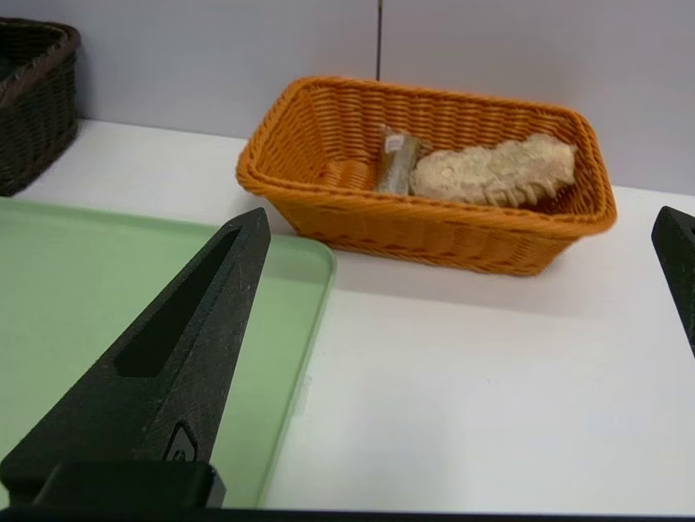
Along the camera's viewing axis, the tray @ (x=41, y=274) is 40.2 centimetres out.
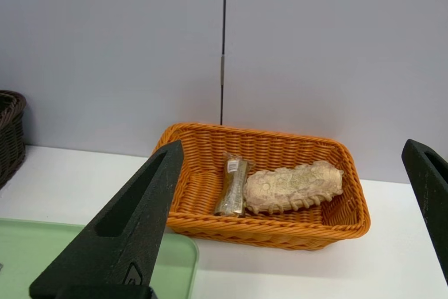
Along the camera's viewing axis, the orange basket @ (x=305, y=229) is 33.6 centimetres out.
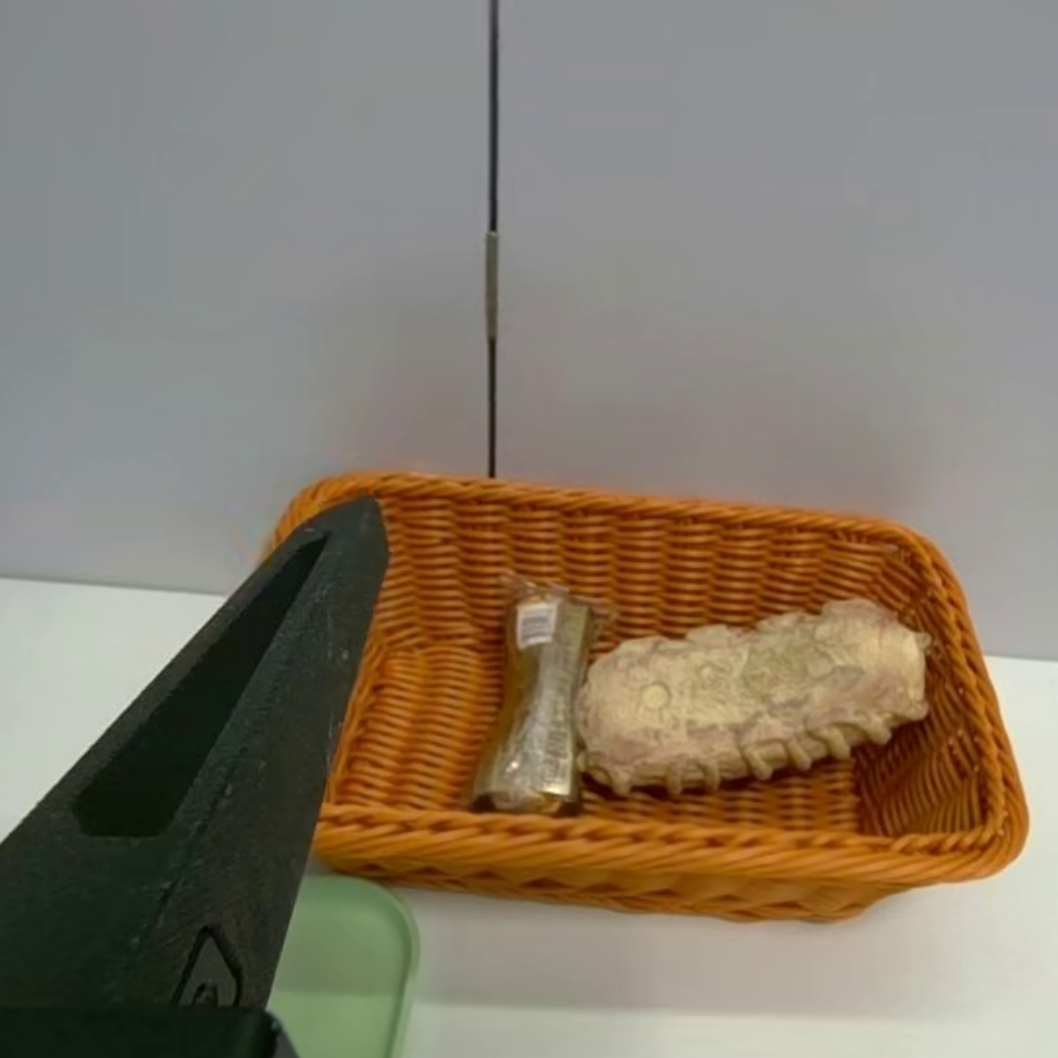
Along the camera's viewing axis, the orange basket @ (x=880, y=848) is 34.0 centimetres out.
